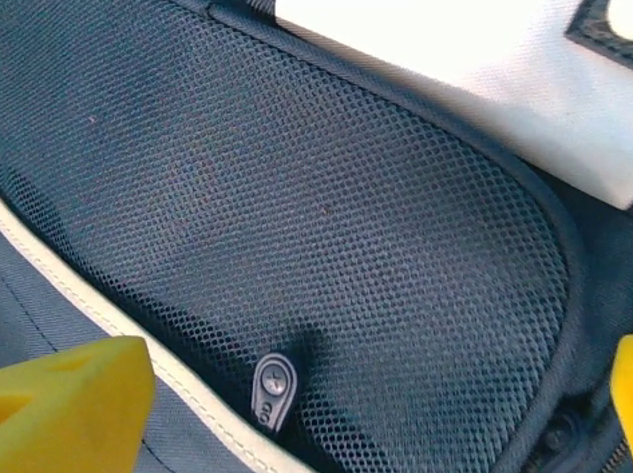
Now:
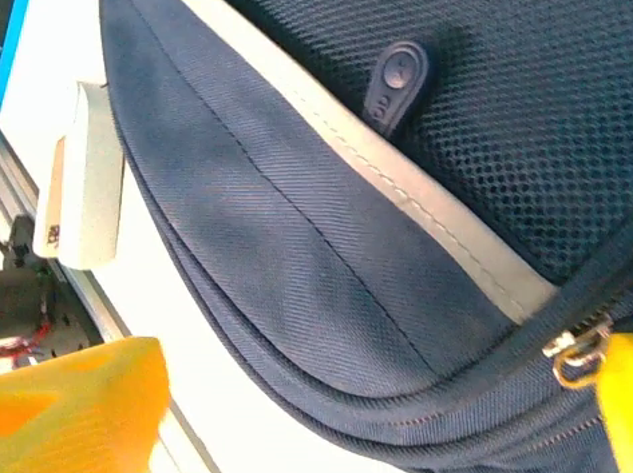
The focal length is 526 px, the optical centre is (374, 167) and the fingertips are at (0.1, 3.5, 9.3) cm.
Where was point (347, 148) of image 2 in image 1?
[244, 452]
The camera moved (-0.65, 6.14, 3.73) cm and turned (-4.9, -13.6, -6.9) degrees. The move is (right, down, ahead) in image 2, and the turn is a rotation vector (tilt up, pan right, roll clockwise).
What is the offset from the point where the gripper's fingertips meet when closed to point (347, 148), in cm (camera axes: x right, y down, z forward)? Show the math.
Match in image 1: (244, 452)
Lens distortion: small
Corrected for the turn = (244, 452) rotated by (4.9, 13.6, 6.9) degrees = (346, 379)
Shift in y = 379 − 148 = 231 px
Pixels from centre = 379 − 167 = 212 px
Depth = (focal length × move down − pixels from centre × move ahead) ÷ shift = (526 × 6.14 − 212 × 3.73) ÷ 231 = (3229.64 − 790.76) ÷ 231 = 2438.88 ÷ 231 = 10.6 cm
Right of the camera = (x − centre x) × depth ÷ focal length = (347 − 374) × 10.6 ÷ 526 = -0.5 cm
Down from the camera = (y − centre y) × depth ÷ focal length = (148 − 167) × 10.6 ÷ 526 = -0.4 cm
From the fingertips = (right, down, depth) − fingertips = (-0.5, -0.4, 10.6) − (0.1, 3.5, 9.3) = (-0.6, -3.9, 1.3) cm
Would closing now pinch that exact spot? no
